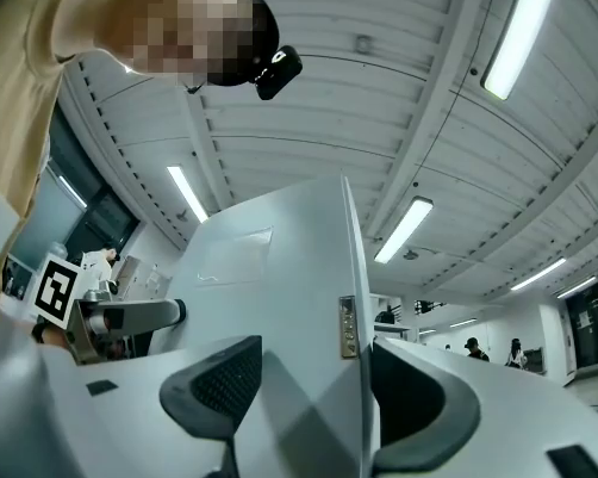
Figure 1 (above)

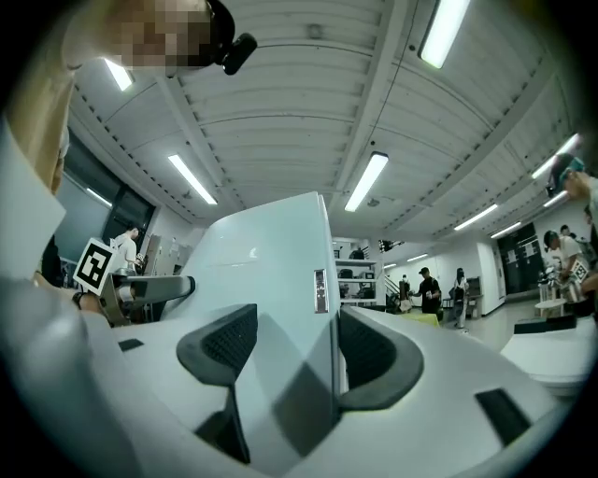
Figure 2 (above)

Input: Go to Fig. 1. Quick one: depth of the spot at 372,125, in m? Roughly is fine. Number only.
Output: 1.4
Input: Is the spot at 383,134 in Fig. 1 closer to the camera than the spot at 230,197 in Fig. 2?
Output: yes
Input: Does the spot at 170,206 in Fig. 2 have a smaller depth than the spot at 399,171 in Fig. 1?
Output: no
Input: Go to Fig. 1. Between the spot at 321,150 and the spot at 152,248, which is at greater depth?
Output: spot at 152,248
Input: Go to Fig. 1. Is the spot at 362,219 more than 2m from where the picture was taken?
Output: yes
